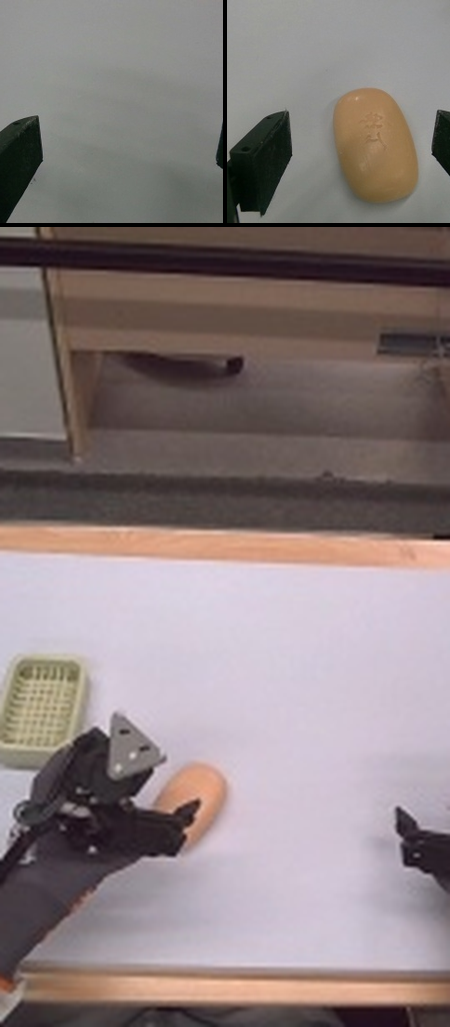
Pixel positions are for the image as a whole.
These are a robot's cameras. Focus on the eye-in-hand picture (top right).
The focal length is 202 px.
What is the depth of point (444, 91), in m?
0.19
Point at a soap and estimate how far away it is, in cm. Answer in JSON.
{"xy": [374, 142], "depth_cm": 14.5}
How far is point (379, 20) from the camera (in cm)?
24.7
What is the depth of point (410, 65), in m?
0.21
